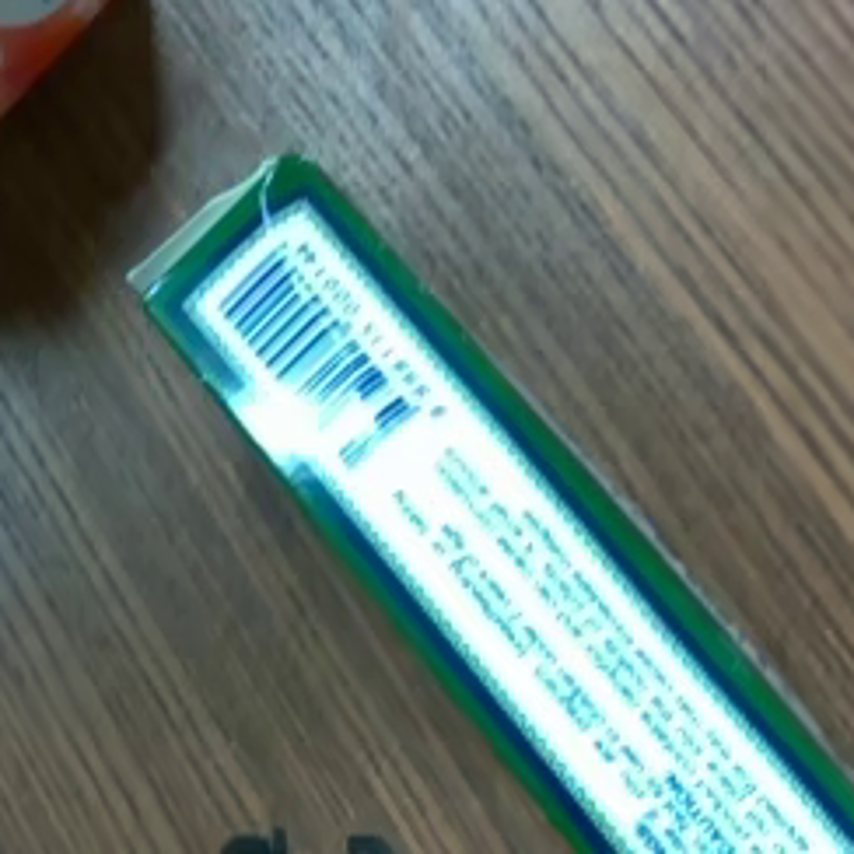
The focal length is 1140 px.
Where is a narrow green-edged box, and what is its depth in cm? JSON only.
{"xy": [712, 810], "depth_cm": 10.3}
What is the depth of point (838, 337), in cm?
13.9
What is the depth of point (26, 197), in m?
0.167
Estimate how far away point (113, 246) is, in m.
0.162
